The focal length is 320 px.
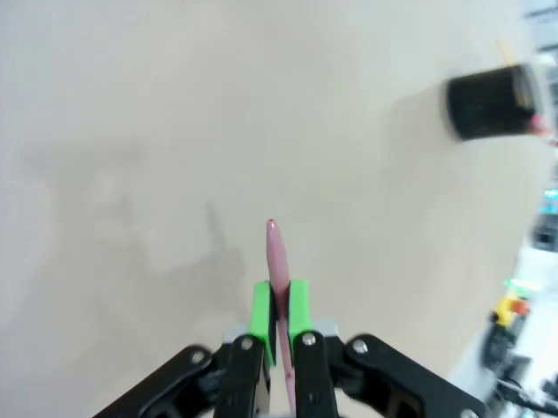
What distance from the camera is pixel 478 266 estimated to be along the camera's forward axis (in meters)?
0.383

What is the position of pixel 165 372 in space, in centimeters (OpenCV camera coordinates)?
(-3.8, 5.4, 9.1)

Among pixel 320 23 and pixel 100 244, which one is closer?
pixel 100 244

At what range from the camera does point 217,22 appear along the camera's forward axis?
0.200 metres

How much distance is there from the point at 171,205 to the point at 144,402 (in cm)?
13.5

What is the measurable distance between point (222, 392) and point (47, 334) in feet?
0.501

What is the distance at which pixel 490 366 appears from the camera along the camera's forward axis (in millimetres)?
661

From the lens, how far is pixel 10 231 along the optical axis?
14.5 cm

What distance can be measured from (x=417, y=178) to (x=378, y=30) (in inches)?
6.11

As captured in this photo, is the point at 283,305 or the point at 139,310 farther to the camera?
the point at 139,310

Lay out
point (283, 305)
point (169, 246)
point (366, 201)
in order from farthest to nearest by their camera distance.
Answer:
point (366, 201) > point (169, 246) > point (283, 305)

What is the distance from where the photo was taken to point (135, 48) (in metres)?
0.176

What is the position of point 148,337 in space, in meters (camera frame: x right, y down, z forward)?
(-0.086, 0.085, 0.188)

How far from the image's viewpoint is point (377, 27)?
0.272 m

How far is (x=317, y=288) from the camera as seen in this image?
0.250 meters

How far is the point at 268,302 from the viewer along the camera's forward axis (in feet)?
0.435

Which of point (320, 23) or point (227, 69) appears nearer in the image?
point (227, 69)

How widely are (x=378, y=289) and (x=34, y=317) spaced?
0.919 feet

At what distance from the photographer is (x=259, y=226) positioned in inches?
8.84

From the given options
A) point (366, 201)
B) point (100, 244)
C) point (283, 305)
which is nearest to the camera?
point (283, 305)

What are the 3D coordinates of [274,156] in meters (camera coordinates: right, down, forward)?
(-0.003, -0.038, 0.228)

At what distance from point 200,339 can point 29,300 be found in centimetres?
12.0

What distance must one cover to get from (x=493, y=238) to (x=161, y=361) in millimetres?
455
